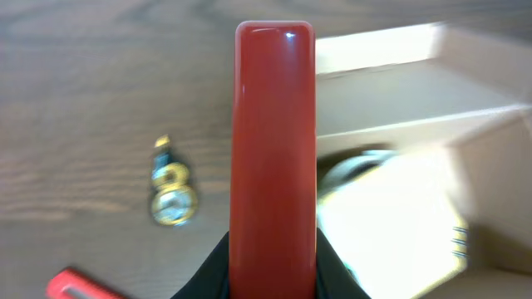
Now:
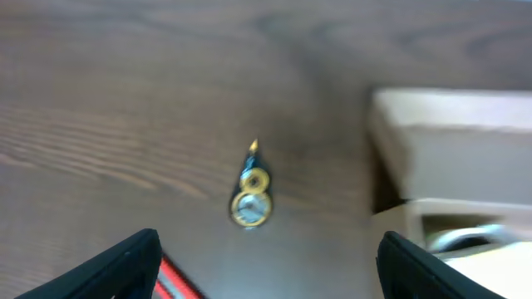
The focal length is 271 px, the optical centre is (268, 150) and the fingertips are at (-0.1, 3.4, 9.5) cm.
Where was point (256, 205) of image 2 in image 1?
[178, 200]
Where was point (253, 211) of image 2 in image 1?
[177, 207]
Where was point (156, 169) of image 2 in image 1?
[64, 196]
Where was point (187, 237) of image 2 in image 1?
[114, 255]
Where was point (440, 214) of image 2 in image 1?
[344, 150]
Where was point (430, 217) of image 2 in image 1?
[335, 154]
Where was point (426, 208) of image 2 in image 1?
[325, 145]
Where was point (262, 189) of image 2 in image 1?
[181, 183]
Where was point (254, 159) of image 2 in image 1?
[168, 155]
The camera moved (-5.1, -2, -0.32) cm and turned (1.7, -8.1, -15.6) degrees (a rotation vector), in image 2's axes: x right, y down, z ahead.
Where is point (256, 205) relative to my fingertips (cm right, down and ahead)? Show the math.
In image 1: (178, 200)
Lens distortion: small
Without the rotation = (178, 200) rotated by (-1.7, 8.1, 15.6) degrees = (207, 186)
Shift in x = 207 - 256 = -49 px
Pixels from centre = 207 - 268 = -61 px
Depth = (focal length * move right - pixels from centre * move ahead) / shift = (271 * (-5.1) - (-61) * (-0.32)) / (-49) = (-1382.1 - 19.52) / (-49) = -1401.62 / (-49) = 28.6 cm
Right of the camera = (x - centre x) * depth / focal length = (256 - 268) * 28.6 / 271 = -1.3 cm
Down from the camera = (y - centre y) * depth / focal length = (205 - 150) * 28.6 / 271 = 5.8 cm
From the fingertips = (right, down, depth) - fingertips = (-1.3, 5.8, 28.6) - (-0.1, 3.4, 9.5) = (-1.2, 2.4, 19.1) cm
Between the fingers? no
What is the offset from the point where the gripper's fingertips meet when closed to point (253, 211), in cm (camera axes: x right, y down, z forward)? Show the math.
In image 1: (177, 207)
Lens distortion: small
Without the rotation = (177, 207) rotated by (-1.7, 8.1, 15.6) degrees = (205, 192)
Shift in x = 205 - 253 = -48 px
Pixels from centre = 205 - 268 = -63 px
Depth = (focal length * move right - pixels from centre * move ahead) / shift = (271 * (-5.1) - (-63) * (-0.32)) / (-48) = (-1382.1 - 20.16) / (-48) = -1402.26 / (-48) = 29.2 cm
Right of the camera = (x - centre x) * depth / focal length = (253 - 268) * 29.2 / 271 = -1.6 cm
Down from the camera = (y - centre y) * depth / focal length = (211 - 150) * 29.2 / 271 = 6.6 cm
From the fingertips = (right, down, depth) - fingertips = (-1.6, 6.6, 29.2) - (-0.1, 3.4, 9.5) = (-1.5, 3.2, 19.7) cm
Between the fingers? no
